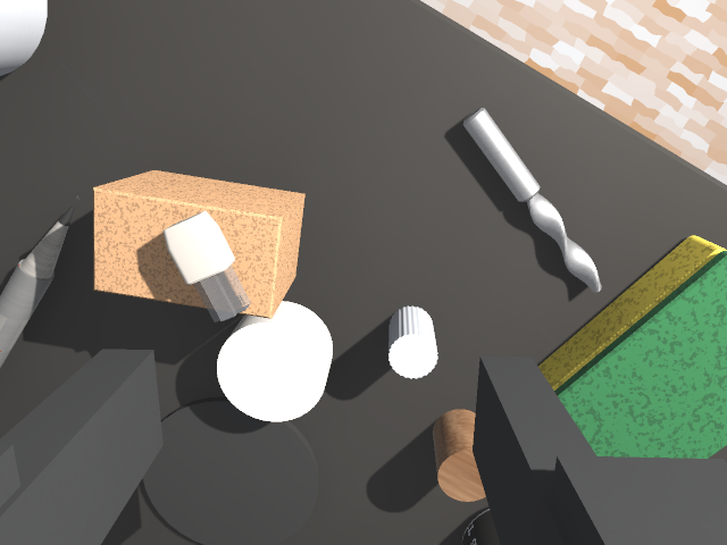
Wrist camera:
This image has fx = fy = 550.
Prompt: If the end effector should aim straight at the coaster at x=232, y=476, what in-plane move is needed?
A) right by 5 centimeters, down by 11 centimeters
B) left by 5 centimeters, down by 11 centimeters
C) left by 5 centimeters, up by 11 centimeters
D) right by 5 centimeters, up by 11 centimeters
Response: B

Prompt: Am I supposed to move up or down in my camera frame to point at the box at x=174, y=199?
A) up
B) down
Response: A

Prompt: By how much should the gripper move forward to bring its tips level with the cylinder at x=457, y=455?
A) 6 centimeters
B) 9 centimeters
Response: B

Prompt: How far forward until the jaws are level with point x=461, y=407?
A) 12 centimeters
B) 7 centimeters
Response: A

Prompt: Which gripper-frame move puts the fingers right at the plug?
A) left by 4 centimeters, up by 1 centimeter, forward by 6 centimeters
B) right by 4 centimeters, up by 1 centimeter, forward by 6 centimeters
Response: A

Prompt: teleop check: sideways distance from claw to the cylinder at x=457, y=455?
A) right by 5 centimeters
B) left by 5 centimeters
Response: A

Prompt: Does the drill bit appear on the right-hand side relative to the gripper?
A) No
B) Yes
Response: B

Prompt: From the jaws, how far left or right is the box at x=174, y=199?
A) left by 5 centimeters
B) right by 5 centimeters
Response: A

